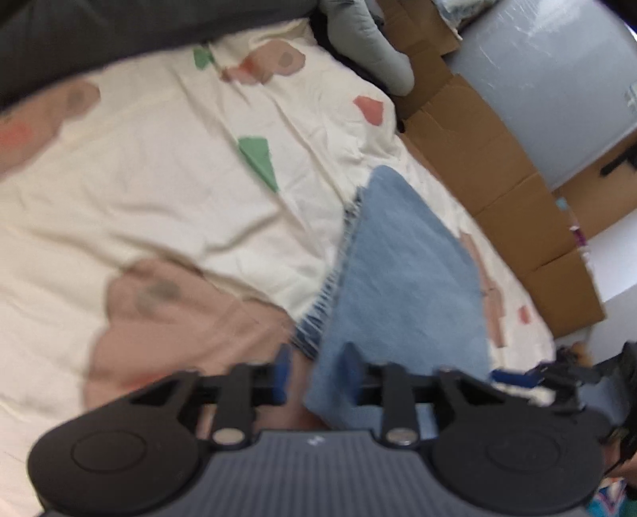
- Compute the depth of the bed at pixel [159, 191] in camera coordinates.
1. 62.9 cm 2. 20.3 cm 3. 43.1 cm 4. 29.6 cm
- 2
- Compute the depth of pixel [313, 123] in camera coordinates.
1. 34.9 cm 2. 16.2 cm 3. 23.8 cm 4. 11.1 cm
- 1
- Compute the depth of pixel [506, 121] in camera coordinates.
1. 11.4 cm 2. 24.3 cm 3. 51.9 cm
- 3
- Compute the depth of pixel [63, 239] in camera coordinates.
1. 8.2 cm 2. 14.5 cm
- 2
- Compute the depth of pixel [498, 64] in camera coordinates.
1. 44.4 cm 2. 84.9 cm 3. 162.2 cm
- 1
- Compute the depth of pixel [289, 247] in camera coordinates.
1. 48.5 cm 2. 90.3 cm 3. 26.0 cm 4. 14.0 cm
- 3
